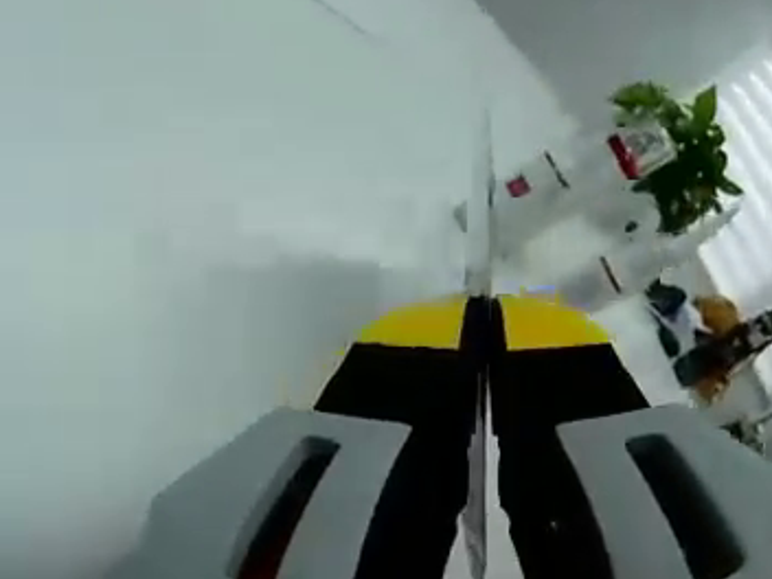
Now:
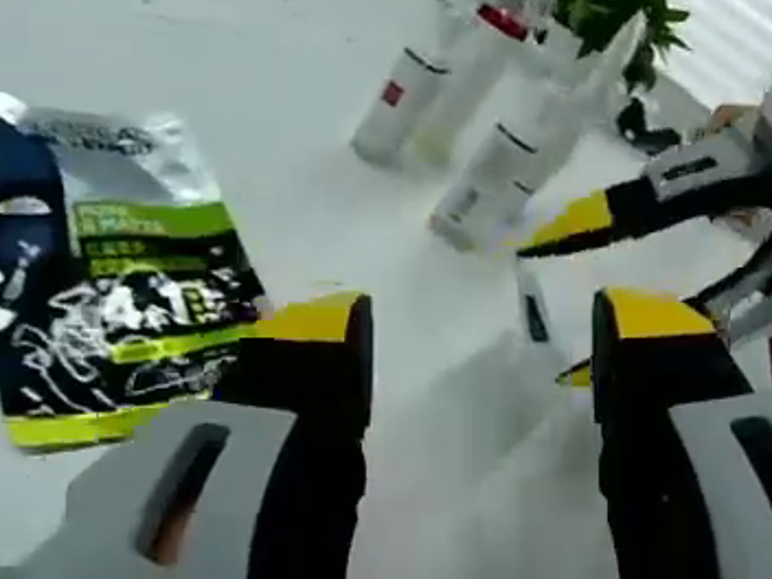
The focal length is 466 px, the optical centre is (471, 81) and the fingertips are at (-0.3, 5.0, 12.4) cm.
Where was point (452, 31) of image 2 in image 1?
[586, 152]
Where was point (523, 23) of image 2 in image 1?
[638, 167]
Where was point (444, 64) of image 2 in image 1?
[568, 178]
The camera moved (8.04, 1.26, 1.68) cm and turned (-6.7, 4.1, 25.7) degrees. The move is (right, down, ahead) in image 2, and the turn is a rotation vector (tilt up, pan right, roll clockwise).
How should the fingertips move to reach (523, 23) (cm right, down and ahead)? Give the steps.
In image 1: (638, 167)
Lens distortion: too large to triangulate
Depth by eye ≈ 35.3 cm
Right of the camera = (x − centre x) × depth / focal length = (523 − 471) × 35.3 / 466 = 3.9 cm
Down from the camera = (y − centre y) × depth / focal length = (23 − 81) × 35.3 / 466 = -4.4 cm
From the fingertips = (right, down, depth) − fingertips = (3.9, -4.4, 35.3) − (-0.3, 5.0, 12.4) = (4.2, -9.4, 22.9) cm
Would closing now pinch that exact spot? no
